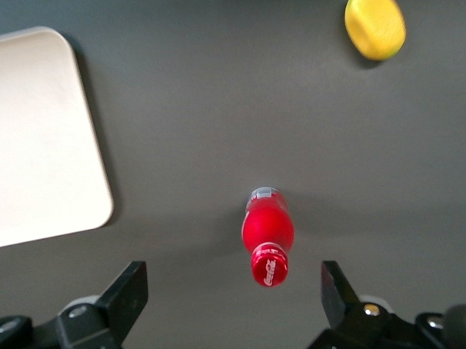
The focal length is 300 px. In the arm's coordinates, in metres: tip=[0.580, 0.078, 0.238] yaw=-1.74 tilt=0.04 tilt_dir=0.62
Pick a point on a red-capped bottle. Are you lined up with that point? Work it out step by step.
Red-capped bottle: at (267, 231)
Going straight down, the gripper lands at: (248, 186)
Error right in the image ≈ 0.021 m
Error up in the image ≈ -0.015 m
Image right, in the arm's axes = (cos(yaw), sin(yaw)) = (cos(-1.74), sin(-1.74)) = (-0.168, -0.986)
Image up, in the arm's axes = (-sin(yaw), cos(yaw)) = (0.986, -0.168)
Move = error right · image right + error up · image up = 0.021 · (-0.168, -0.986) + (-0.015) · (0.986, -0.168) = (-0.018, -0.018) m
Target = tip + move = (0.580, 0.078) + (-0.018, -0.018) = (0.562, 0.060) m
Length of the move = √((-0.018)² + (-0.018)²) = 0.025 m
Lined up (within 0.02 m)? 0.025 ≥ 0.02, so no
